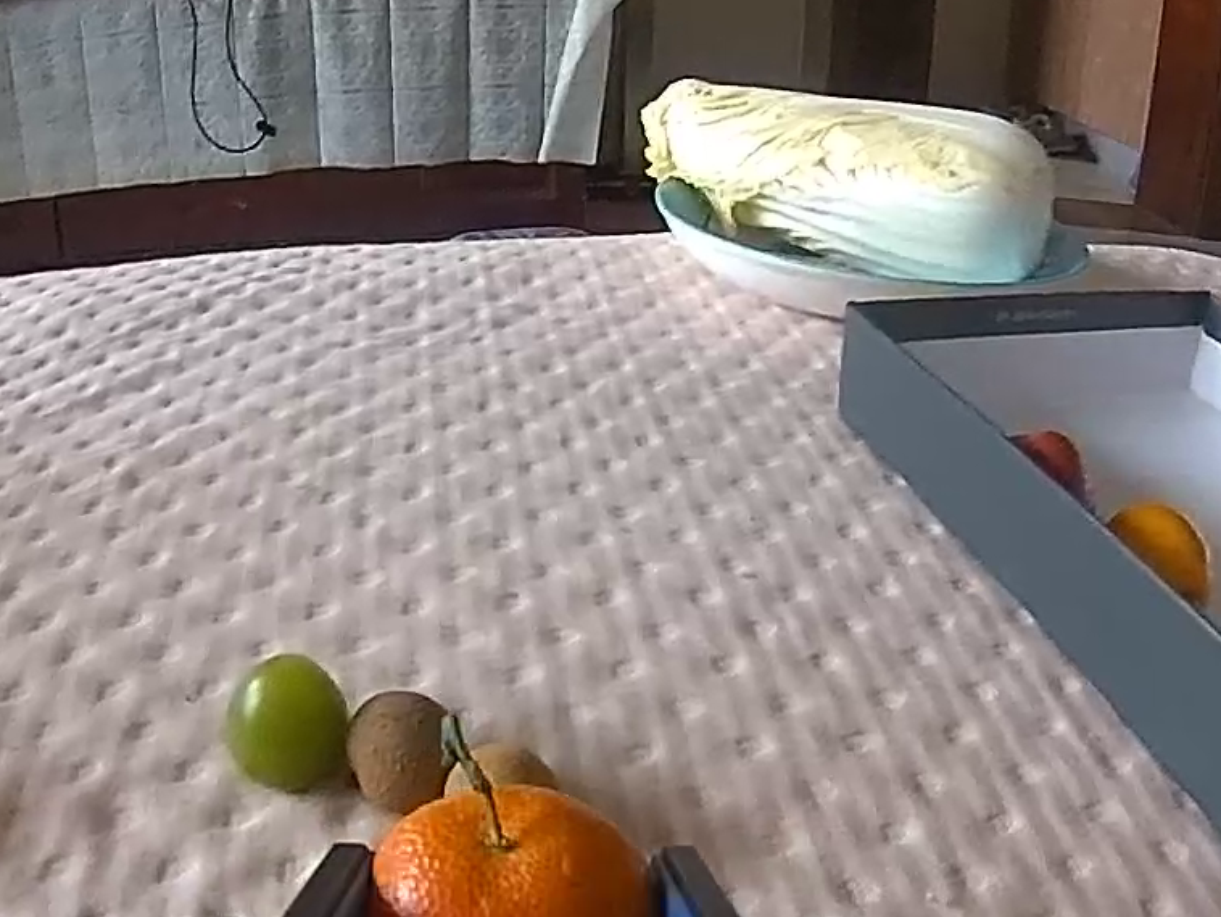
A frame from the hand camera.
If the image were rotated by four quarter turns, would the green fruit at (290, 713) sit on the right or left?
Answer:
Left
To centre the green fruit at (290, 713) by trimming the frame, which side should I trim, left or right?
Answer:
Right
